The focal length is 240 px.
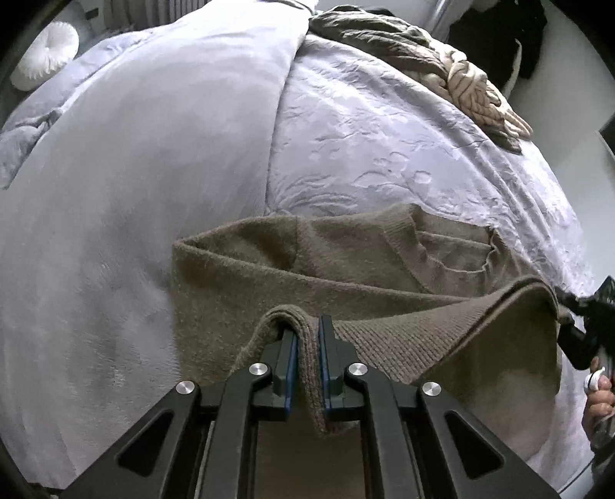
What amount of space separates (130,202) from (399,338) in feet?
0.698

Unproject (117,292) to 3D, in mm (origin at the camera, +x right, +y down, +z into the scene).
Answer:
(-134, 22, 126)

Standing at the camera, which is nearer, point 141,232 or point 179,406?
point 179,406

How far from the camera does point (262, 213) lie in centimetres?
19.1

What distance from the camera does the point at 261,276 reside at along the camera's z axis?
164mm

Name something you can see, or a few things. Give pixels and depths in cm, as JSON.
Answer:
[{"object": "sweater", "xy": [268, 268], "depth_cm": 16.9}]

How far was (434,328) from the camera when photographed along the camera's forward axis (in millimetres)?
118

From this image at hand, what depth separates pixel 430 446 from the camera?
0.045 meters

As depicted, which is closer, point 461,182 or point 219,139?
point 219,139

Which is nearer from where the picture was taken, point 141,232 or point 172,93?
point 141,232

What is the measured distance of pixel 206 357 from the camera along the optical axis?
13.5 cm

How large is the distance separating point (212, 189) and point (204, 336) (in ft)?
0.378

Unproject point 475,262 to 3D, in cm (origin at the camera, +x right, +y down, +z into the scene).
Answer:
(18.2, 0.2, 21.3)

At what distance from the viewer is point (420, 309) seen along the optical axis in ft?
0.604

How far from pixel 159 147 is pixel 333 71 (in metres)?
0.342

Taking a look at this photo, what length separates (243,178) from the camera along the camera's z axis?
0.193 metres

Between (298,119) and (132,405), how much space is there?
0.326 meters

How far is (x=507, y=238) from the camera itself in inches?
9.37
